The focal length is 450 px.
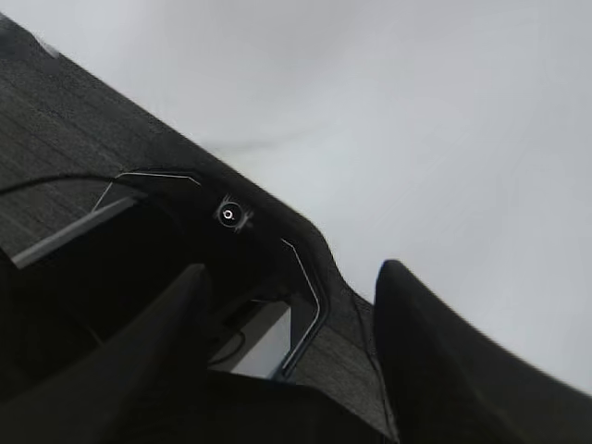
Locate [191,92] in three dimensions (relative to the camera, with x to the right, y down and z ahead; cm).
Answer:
(-7.8, -8.3, 33.3)

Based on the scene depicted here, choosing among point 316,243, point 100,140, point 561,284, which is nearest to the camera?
point 561,284

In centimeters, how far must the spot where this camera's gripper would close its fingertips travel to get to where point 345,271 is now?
19.5

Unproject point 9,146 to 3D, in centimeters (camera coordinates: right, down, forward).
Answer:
(-68.5, -13.9, 108.8)

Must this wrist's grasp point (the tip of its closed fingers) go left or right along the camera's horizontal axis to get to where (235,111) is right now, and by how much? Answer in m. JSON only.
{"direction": "left", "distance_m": 0.044}

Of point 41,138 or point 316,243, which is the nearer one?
point 316,243

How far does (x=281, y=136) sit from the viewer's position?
32.0cm

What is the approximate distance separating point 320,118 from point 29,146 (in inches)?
39.59

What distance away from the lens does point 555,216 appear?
11.59 inches

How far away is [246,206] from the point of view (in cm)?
77.9

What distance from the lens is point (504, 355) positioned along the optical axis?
0.254 ft

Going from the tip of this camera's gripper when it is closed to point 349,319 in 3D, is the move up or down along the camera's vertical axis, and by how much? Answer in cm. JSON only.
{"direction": "down", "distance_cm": 19.8}

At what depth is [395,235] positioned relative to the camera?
1.012 ft

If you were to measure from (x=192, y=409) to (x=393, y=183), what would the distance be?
23.3cm

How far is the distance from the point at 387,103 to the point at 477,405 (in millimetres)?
268

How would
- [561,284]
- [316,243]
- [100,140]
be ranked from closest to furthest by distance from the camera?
[561,284], [316,243], [100,140]

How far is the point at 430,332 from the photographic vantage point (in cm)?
8.4

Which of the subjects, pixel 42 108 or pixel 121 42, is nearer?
pixel 121 42

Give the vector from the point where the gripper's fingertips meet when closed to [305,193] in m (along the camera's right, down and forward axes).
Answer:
(0.007, -0.033, 0.196)

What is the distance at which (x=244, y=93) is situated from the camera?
0.325 m

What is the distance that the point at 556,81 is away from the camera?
294 mm

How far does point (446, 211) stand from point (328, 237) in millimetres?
80

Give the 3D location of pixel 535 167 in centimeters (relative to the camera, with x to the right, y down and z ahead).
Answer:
(15.3, -2.4, 29.6)

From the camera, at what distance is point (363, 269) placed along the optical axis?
0.310 metres

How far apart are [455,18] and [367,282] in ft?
0.609

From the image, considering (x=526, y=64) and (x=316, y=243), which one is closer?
(x=526, y=64)

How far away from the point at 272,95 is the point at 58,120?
930mm
